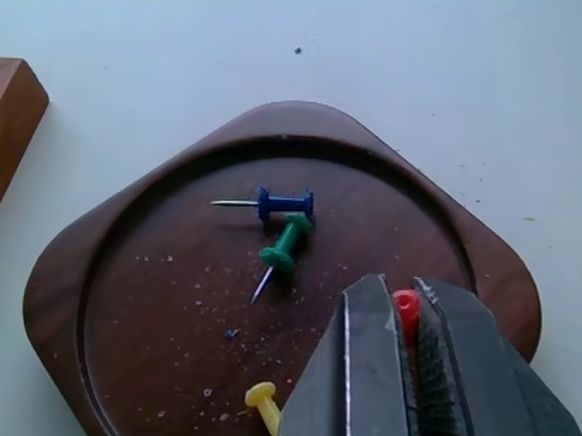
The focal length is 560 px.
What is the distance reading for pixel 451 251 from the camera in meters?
0.127

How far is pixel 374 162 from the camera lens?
14.2 cm

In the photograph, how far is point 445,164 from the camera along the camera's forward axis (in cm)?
14.5

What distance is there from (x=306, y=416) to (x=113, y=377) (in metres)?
0.065

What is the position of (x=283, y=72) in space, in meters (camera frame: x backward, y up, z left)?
(-0.172, 0.044, 0.002)

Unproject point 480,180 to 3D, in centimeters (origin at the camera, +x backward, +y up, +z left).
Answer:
(-14.1, 0.9, -4.8)

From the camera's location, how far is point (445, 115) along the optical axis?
0.155 m

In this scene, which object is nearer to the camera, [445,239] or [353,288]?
[353,288]

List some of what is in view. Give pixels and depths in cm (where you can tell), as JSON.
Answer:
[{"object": "tray", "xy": [145, 347], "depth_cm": 12.0}, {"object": "red pushpin", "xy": [405, 306]}]

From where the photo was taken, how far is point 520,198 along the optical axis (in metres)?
0.136

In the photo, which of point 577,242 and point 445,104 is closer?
point 577,242

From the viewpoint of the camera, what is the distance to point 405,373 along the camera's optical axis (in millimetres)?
68

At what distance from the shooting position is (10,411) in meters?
0.117

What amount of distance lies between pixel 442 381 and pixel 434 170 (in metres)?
0.086

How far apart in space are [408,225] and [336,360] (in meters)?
0.066

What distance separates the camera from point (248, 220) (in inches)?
5.43

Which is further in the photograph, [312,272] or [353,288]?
[312,272]

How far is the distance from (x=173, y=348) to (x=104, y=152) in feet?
0.217
